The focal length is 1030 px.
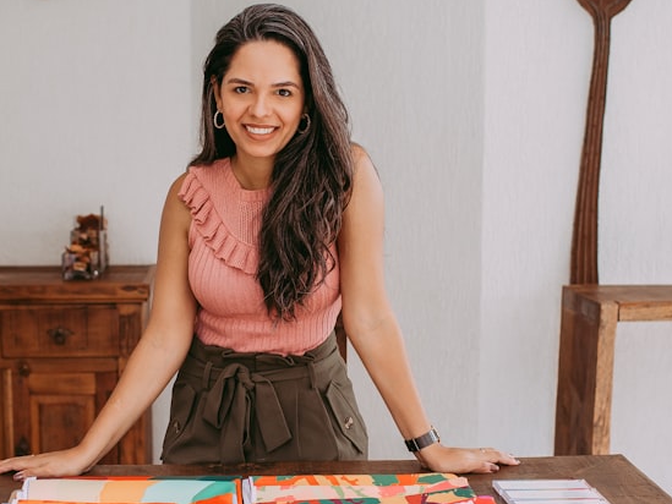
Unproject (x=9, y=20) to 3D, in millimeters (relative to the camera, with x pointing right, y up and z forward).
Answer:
(-1131, 804, 3526)

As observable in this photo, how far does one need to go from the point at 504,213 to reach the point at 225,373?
147 cm

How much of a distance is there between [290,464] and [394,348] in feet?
1.28

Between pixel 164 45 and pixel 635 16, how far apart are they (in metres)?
1.55

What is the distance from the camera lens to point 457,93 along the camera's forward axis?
10.7 ft

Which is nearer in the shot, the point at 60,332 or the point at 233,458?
the point at 233,458

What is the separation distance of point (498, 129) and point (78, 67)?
1461mm

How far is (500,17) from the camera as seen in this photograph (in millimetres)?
3212

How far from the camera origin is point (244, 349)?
2110 millimetres

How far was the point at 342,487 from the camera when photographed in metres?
1.63

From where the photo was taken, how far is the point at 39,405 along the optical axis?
10.3ft

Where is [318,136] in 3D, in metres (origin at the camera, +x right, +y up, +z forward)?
(-0.03, 0.23, 2.05)

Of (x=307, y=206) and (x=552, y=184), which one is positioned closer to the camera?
(x=307, y=206)

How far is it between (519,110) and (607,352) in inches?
31.4

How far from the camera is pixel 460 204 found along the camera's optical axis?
10.8ft

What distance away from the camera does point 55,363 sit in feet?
10.2

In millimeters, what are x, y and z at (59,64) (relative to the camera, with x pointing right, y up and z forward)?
(-965, 656, 3559)

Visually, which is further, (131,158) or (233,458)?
(131,158)

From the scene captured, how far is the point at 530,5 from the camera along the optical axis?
3211 mm

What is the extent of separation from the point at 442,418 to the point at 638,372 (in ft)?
2.09

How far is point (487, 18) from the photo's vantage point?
10.5 ft
